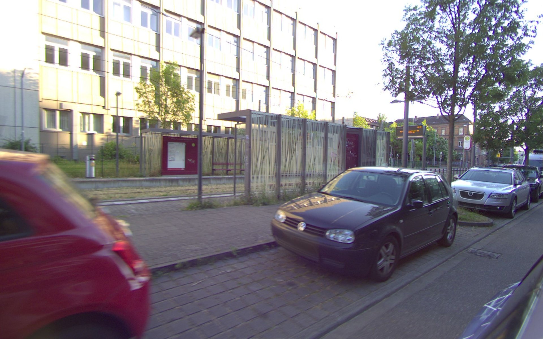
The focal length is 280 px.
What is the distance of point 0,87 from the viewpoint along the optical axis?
17007 millimetres

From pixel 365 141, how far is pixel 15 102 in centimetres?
2076

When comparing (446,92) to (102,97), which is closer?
(446,92)

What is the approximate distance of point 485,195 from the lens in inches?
328

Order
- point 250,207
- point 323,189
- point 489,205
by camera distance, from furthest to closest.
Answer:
point 489,205 → point 250,207 → point 323,189

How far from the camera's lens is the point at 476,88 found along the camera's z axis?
7.98 metres

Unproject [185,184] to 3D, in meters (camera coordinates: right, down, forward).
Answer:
(-4.64, 0.98, 15.72)

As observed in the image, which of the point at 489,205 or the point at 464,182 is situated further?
the point at 464,182

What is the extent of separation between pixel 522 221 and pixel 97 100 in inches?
1042

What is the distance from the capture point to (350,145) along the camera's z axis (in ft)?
38.7

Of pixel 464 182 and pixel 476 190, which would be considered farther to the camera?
pixel 464 182

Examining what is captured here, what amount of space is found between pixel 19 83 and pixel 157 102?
27.6ft

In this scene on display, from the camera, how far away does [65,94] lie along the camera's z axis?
21.3 m

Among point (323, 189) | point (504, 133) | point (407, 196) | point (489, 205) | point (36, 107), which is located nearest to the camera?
point (407, 196)

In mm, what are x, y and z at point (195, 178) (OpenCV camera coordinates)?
(-4248, 680, 16454)

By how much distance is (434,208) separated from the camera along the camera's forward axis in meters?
4.53

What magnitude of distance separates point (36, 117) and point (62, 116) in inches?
143

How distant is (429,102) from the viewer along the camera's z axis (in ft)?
25.8

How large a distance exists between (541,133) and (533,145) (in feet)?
3.24

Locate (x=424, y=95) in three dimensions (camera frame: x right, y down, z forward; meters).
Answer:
(4.50, -1.95, 8.04)

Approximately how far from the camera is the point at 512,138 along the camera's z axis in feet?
57.2

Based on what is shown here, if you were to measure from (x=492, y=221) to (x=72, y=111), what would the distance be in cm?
2586

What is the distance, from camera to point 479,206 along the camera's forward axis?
8.40 metres
